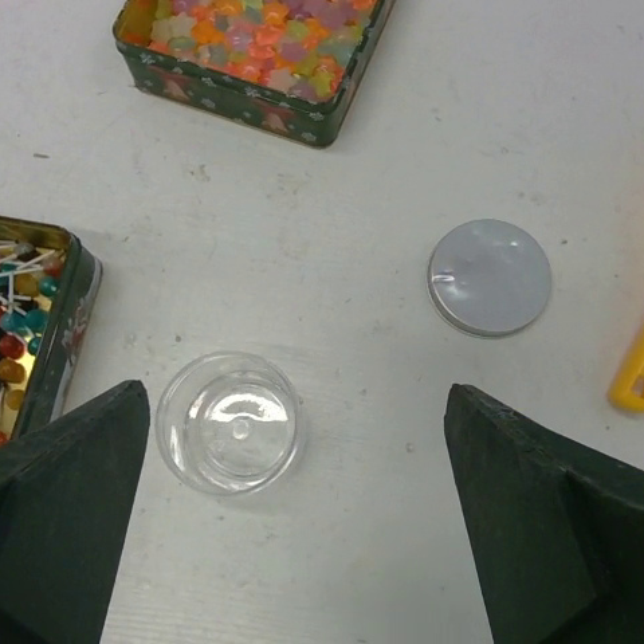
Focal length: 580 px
Question: How far apart are the square green metal tin at (x=303, y=121) and the grey lid at (x=489, y=267) in real space, point to point?
(A) 24.8cm
(B) 16.5cm
Answer: (B)

Question: Let's figure out how wide the grey lid at (x=489, y=267) is.
(A) 4.0cm
(B) 12.0cm
(C) 8.3cm
(D) 5.8cm
Answer: (C)

Question: From where this photo was taken, how far away is the grey lid at (x=489, y=267)?
(A) 74.6cm
(B) 40.0cm
Answer: (B)

Question: Range to the square green metal tin at (x=303, y=121)?
(A) 9.8cm
(B) 41.2cm
(C) 84.4cm
(D) 20.1cm
Answer: (B)

